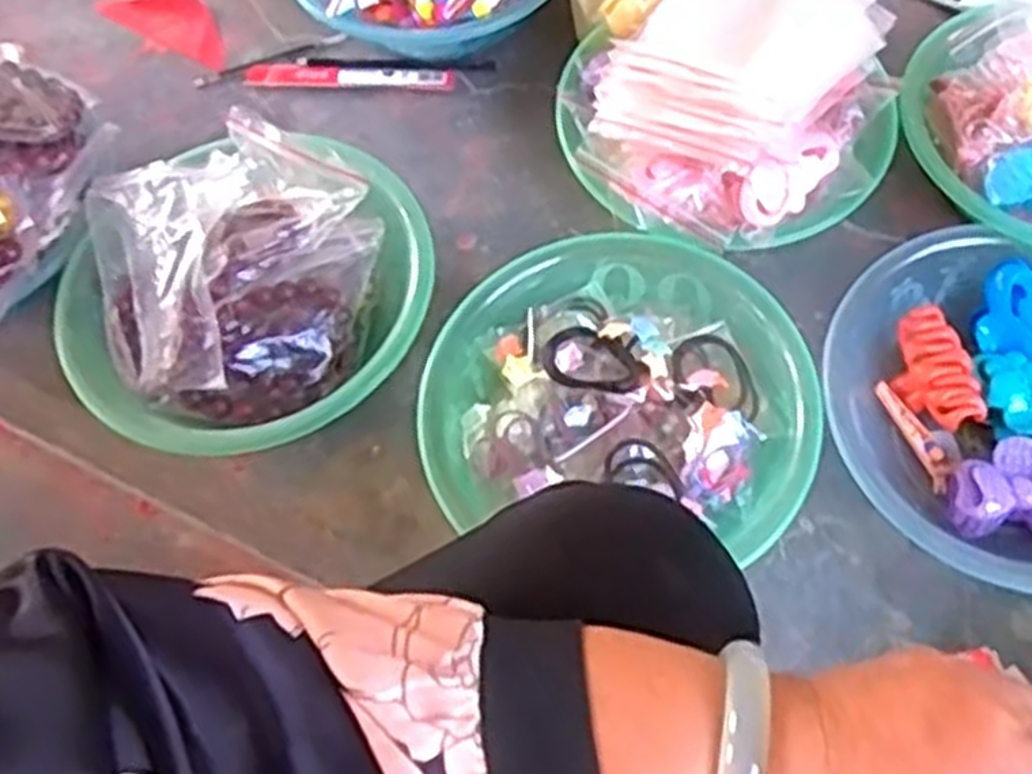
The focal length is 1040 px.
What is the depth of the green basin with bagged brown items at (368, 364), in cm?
70.2
